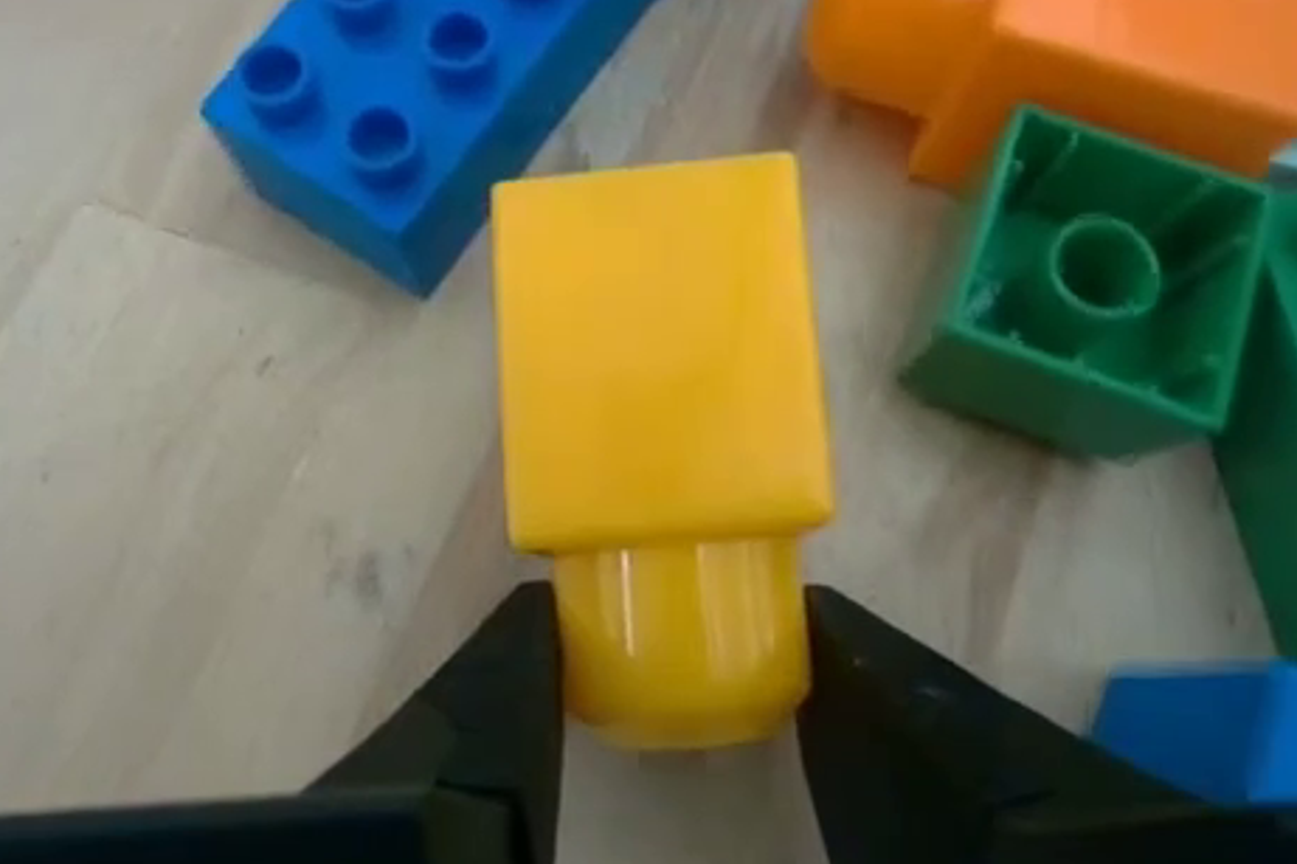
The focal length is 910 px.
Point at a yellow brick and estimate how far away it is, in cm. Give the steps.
Location: (659, 350)
Edges: (644, 170), (673, 537)
Apparent span = √((673 − 644)² + (537 − 170)²) = 368 px
Real span ≈ 3.9 cm
Depth = focal length × real span ÷ apparent span = 910 × 3.9 ÷ 368 = 9.6 cm
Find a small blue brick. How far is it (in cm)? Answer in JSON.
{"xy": [389, 102], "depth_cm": 10.8}
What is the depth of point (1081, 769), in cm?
6.4
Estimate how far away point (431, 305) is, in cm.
12.7
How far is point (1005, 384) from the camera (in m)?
0.109
